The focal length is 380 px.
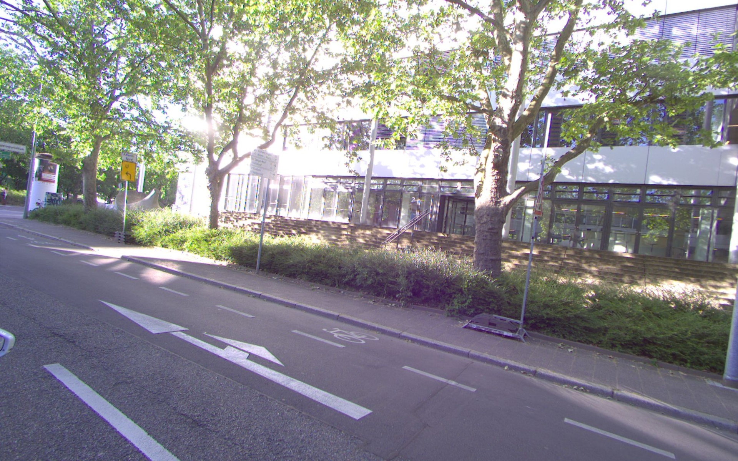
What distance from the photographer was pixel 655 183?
17.0m

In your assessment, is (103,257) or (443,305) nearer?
(443,305)

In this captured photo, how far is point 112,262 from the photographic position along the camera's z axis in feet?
35.8

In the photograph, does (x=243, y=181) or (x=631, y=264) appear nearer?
(x=631, y=264)

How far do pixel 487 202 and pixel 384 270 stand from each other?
293 centimetres

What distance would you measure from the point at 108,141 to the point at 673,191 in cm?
3024

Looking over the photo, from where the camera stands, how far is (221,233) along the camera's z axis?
13896 millimetres

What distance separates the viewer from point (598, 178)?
18166 mm

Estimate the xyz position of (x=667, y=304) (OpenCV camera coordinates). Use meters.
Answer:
(6.05, 1.25, 7.72)

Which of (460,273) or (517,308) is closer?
(517,308)

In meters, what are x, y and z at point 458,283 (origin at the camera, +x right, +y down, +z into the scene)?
(1.95, 0.91, 8.41)

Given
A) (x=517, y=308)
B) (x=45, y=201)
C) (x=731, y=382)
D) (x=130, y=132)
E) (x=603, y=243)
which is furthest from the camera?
(x=45, y=201)

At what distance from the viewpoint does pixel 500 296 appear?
25.8 feet

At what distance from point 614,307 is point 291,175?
2476cm

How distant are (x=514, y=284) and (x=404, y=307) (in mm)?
2521

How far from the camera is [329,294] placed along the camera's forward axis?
9498 mm

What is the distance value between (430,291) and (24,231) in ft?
59.8

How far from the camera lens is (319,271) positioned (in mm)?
10438

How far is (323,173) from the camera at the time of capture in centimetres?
2708

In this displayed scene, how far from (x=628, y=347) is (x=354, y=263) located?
607 cm

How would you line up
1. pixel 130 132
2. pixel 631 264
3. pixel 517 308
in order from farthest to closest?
pixel 130 132, pixel 631 264, pixel 517 308

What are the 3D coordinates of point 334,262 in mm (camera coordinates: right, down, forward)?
(-999, 591, 10662)

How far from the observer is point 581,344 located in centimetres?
697
